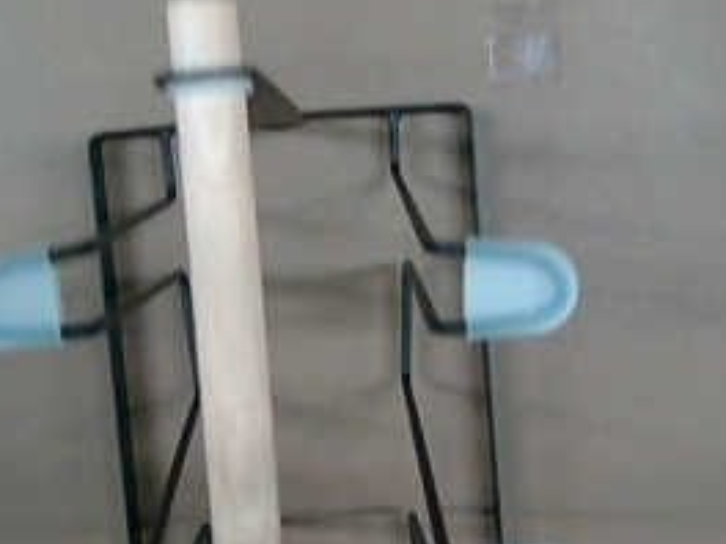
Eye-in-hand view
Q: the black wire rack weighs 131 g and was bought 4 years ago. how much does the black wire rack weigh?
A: 131 g
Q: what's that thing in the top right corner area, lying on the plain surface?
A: it looks like a small, clear, shiny square, maybe a bit of plastic or tape.
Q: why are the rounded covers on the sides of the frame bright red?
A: they aren't red, they're light blue.
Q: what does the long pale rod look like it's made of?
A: light-coloured wood
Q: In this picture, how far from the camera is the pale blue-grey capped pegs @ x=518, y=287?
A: 0.228 m.
